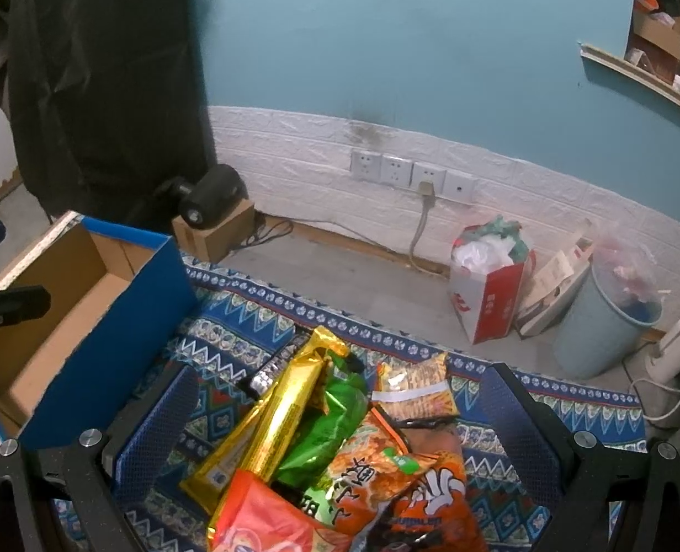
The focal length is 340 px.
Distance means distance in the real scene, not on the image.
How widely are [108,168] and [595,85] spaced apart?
120.0 centimetres

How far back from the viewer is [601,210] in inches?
25.81

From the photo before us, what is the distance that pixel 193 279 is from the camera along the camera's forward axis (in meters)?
0.468

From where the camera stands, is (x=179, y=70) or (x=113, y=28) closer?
(x=113, y=28)

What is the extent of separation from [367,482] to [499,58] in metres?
0.785

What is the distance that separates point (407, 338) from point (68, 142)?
0.845 m

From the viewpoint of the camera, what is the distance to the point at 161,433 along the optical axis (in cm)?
7.8

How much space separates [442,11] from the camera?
0.545m

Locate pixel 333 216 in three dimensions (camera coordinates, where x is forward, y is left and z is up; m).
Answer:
(1.054, 0.020, 0.186)

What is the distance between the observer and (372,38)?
2.129 feet

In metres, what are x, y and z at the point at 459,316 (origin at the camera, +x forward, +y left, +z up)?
(0.830, -0.305, -0.105)

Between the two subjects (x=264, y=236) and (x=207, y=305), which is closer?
(x=207, y=305)

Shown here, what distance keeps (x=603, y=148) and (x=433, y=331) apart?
2.123 ft

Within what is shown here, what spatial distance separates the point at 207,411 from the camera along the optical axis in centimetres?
32.8

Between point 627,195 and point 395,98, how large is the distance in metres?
0.637

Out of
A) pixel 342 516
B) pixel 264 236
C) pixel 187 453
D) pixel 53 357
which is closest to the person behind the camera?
pixel 342 516

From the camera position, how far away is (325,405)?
29.4 cm

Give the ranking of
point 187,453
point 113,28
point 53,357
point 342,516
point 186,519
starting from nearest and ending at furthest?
point 342,516
point 186,519
point 187,453
point 53,357
point 113,28

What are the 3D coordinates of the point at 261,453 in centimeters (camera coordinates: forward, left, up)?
(24.6, 6.4, -14.5)

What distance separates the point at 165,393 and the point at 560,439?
0.346 feet

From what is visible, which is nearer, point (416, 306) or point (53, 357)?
point (53, 357)

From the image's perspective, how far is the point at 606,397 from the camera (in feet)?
1.026

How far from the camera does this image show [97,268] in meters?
0.469
